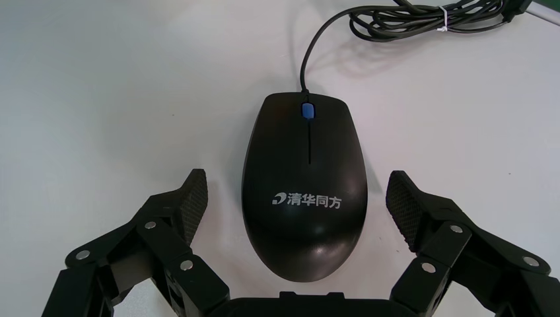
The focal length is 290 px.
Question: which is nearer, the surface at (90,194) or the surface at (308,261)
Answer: the surface at (308,261)

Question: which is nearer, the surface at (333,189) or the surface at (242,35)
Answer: the surface at (333,189)

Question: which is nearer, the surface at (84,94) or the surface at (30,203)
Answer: the surface at (30,203)

